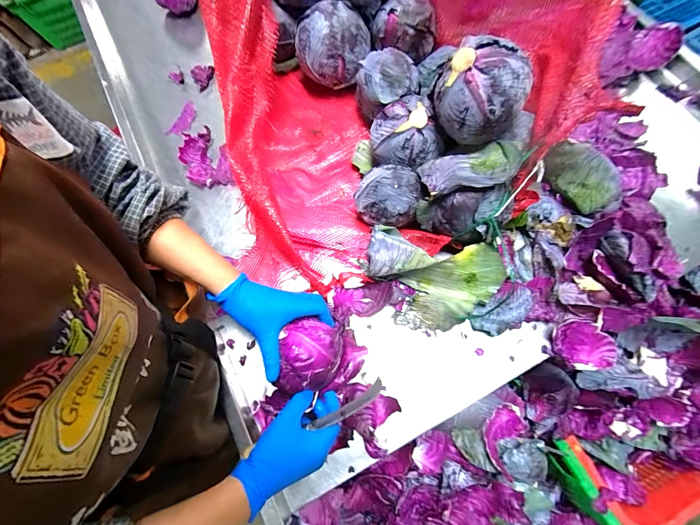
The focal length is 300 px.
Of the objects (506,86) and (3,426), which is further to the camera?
(506,86)

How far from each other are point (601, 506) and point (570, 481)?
62mm

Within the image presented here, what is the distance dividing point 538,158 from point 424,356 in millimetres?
354

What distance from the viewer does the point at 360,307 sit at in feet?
1.762

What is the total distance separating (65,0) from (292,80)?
124.6 cm

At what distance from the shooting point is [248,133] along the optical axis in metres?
0.550

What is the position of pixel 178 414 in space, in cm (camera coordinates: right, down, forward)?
(-18.6, 16.6, 33.1)

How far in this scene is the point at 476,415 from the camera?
0.617m

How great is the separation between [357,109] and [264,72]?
0.654 feet

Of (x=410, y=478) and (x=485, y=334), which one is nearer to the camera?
(x=485, y=334)

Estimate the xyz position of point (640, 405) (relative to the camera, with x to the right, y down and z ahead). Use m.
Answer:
(0.596, 0.294, 0.625)

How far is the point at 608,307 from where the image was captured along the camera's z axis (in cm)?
47.0

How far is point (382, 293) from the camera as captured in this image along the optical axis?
21.49 inches

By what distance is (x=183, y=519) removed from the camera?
0.293m

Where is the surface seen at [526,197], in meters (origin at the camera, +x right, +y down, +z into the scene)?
(0.289, -0.106, 0.498)

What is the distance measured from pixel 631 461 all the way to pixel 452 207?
0.697 meters

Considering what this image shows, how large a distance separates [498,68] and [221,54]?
467 millimetres

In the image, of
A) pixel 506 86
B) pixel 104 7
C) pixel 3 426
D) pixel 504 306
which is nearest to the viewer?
pixel 3 426

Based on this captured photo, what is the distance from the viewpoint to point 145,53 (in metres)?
0.746

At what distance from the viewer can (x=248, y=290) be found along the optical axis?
0.420 m

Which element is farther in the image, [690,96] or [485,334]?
[690,96]

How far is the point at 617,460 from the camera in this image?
2.152ft

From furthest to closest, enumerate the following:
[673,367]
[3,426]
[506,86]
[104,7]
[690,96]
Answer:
[104,7] > [690,96] > [673,367] > [506,86] > [3,426]
